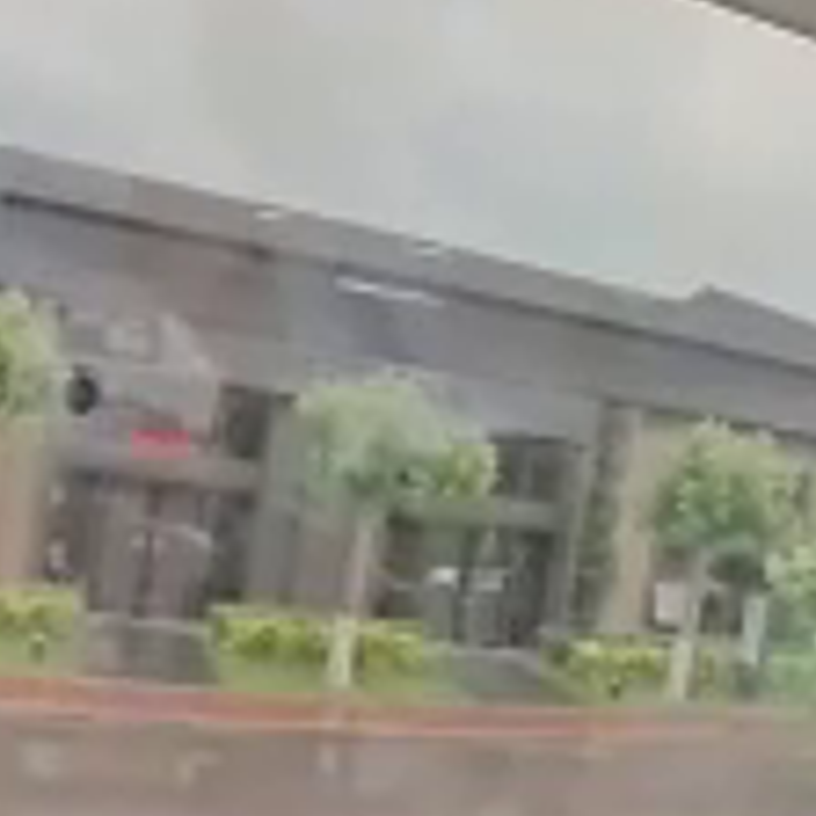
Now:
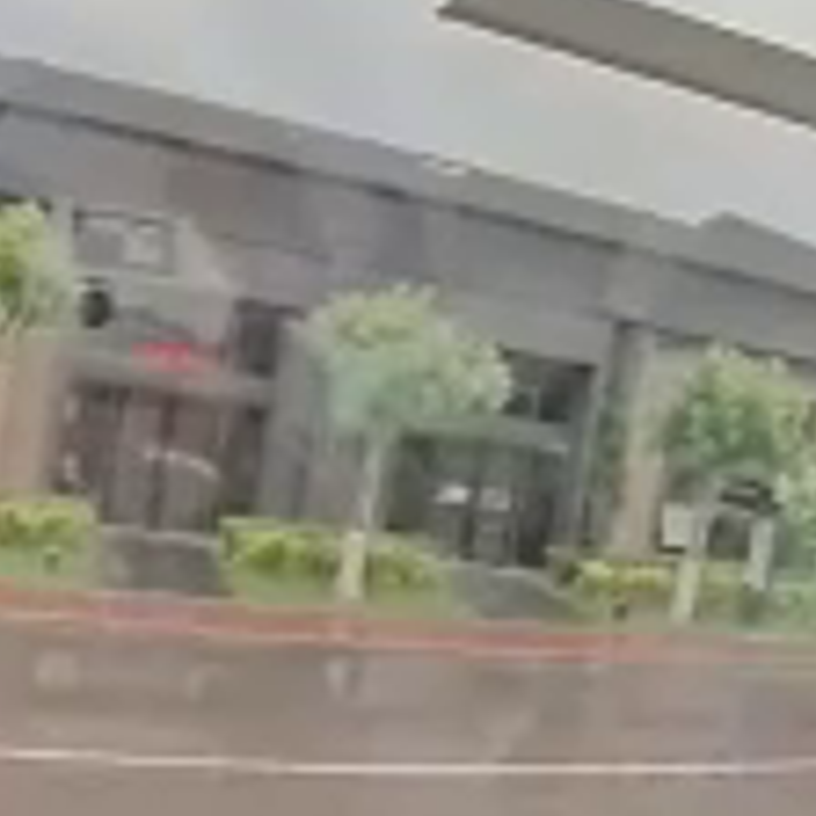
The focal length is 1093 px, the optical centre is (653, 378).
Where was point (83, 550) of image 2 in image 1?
[71, 638]
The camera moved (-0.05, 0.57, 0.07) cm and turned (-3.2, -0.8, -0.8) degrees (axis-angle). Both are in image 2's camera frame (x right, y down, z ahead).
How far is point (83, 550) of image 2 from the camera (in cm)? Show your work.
In image 1: (71, 638)
Lens distortion: too large to triangulate
Depth by eye ≈ 23.5 cm
